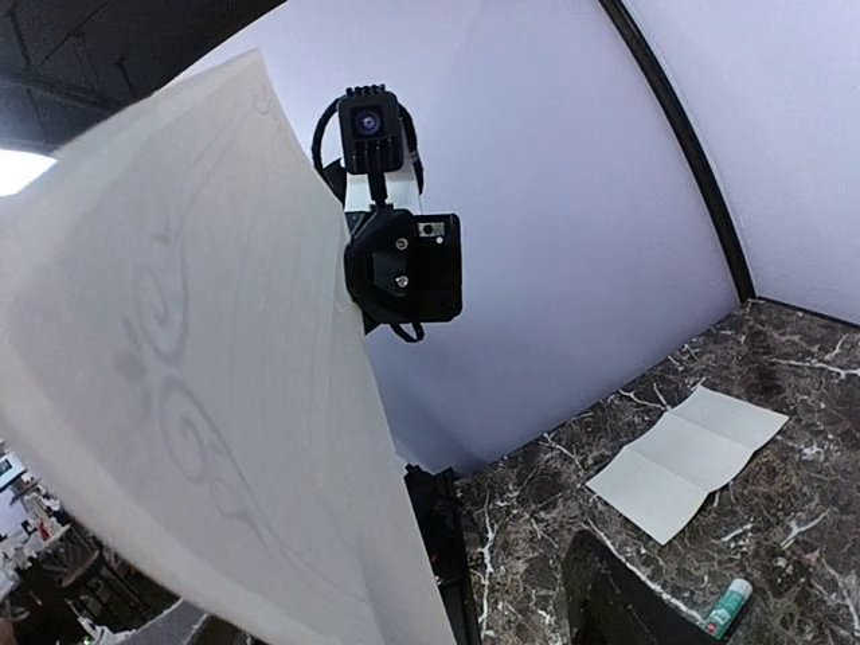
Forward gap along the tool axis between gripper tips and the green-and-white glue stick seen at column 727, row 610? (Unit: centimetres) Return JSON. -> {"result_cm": 9.6}
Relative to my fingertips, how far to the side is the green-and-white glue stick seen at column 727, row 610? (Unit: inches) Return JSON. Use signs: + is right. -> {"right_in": 11.2}
